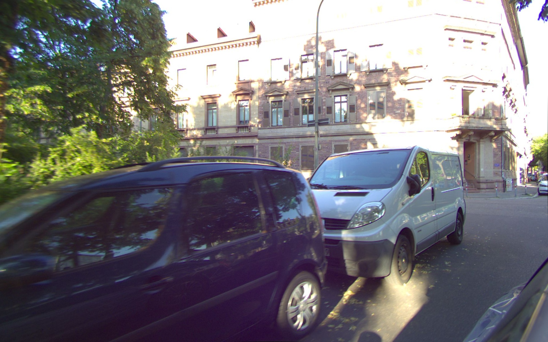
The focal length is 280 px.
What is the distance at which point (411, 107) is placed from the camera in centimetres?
2179

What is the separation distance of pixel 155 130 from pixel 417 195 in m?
9.56

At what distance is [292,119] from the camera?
2479cm

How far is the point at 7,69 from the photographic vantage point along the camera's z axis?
5045 millimetres

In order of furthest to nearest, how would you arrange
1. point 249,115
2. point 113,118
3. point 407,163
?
point 249,115 > point 113,118 > point 407,163

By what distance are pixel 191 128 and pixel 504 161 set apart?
89.3 feet

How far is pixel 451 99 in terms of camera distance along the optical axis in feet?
72.9

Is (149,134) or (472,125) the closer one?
(149,134)

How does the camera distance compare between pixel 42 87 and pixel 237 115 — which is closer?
pixel 42 87

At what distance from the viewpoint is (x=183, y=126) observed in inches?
1146

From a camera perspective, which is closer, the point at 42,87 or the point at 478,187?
the point at 42,87

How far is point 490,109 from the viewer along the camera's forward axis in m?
22.3

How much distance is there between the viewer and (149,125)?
973 centimetres

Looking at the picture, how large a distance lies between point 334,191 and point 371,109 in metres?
20.3

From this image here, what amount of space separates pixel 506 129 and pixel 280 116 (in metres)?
19.0

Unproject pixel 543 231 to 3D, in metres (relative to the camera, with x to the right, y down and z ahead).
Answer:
(6.59, 1.48, 6.84)

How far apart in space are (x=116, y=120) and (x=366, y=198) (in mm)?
19293

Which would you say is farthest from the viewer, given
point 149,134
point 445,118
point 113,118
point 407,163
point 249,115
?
point 249,115

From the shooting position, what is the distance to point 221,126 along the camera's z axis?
1061 inches

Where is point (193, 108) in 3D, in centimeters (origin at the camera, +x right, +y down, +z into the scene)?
(-756, -566, 2797)

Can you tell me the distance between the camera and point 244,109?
86.7 ft

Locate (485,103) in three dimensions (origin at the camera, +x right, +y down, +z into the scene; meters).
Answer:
(17.18, -4.96, 22.58)

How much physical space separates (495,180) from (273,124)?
18209 mm
